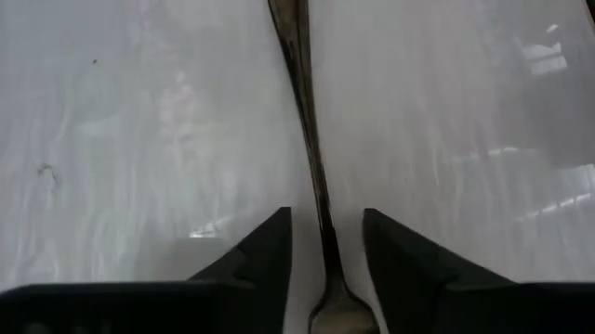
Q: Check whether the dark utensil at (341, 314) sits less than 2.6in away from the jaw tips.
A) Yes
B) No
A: A)
